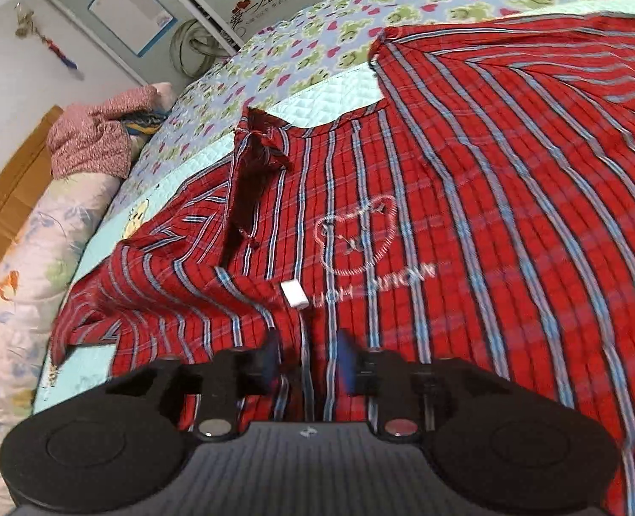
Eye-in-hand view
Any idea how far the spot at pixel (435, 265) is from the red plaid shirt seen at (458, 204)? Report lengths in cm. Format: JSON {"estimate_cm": 3}
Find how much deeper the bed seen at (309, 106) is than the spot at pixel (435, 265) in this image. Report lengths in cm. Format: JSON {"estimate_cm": 17}
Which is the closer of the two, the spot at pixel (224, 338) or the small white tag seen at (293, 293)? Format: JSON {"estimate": "small white tag seen at (293, 293)"}
